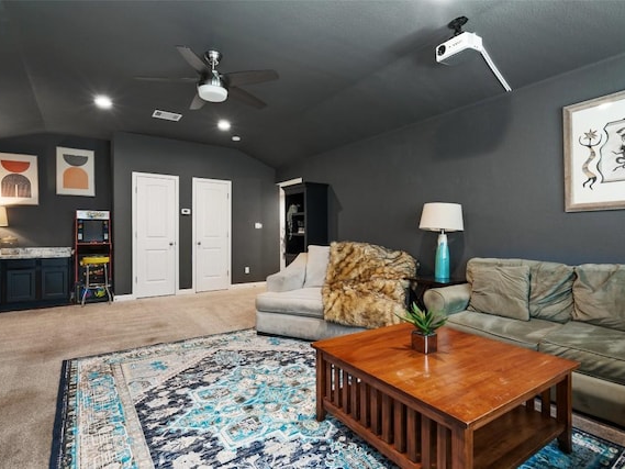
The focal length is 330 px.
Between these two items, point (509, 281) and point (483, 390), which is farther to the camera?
point (509, 281)

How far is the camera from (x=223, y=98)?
2.85 metres

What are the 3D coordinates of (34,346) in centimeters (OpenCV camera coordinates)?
(-276, 111, 316)

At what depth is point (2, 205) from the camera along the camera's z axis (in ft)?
15.9

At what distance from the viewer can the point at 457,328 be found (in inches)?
105

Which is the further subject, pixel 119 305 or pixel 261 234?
pixel 261 234

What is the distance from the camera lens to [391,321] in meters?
2.97

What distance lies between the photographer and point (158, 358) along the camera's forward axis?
2.87 metres

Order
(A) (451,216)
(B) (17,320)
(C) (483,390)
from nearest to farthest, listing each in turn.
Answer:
(C) (483,390) < (A) (451,216) < (B) (17,320)

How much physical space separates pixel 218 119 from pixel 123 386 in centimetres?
369

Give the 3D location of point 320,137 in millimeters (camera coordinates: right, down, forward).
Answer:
(111, -1489, 5079)

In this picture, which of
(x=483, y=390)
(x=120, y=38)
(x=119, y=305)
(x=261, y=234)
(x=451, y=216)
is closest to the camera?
(x=483, y=390)

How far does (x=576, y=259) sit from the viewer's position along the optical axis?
2831mm

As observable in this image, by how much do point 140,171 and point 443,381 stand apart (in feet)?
18.4

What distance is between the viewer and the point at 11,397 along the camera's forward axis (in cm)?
219

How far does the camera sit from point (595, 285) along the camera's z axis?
244 centimetres

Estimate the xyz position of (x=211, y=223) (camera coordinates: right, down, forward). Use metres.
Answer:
(-1.95, -0.21, 6.26)

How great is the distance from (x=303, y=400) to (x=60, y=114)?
4.91 m

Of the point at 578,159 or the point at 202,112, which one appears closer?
the point at 578,159

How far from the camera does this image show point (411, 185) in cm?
419

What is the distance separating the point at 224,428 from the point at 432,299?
6.29ft

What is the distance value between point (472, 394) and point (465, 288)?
1.86 metres

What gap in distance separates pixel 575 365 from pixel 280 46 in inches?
117
